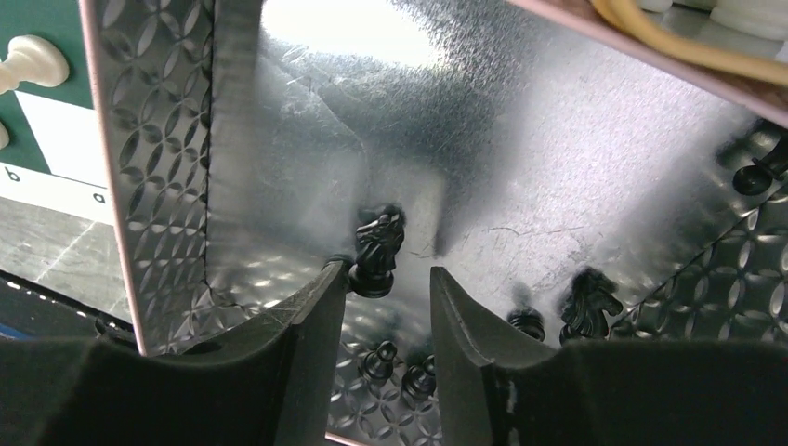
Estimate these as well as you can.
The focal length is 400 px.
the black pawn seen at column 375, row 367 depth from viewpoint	19 cm.
